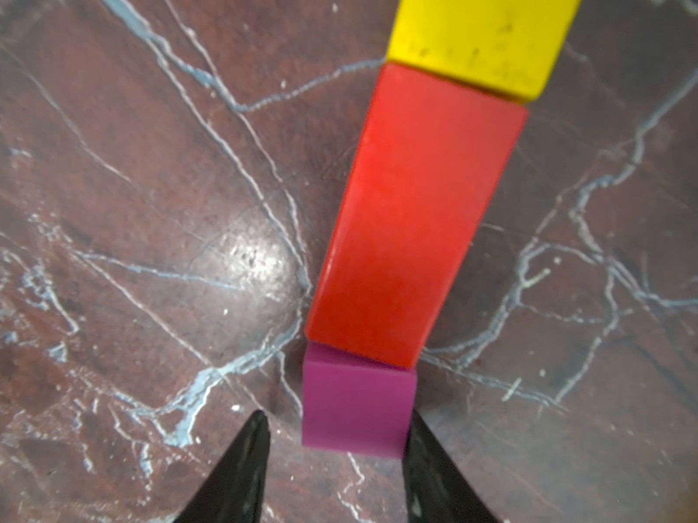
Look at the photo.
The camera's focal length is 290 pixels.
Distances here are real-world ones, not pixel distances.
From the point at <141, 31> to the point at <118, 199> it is four centimetres.
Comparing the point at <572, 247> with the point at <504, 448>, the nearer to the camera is the point at <572, 247>.
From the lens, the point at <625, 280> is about eight centimetres away.
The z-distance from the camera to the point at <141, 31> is seven centimetres.
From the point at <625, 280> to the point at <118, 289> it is fifteen centimetres.
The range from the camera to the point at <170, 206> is eight centimetres.
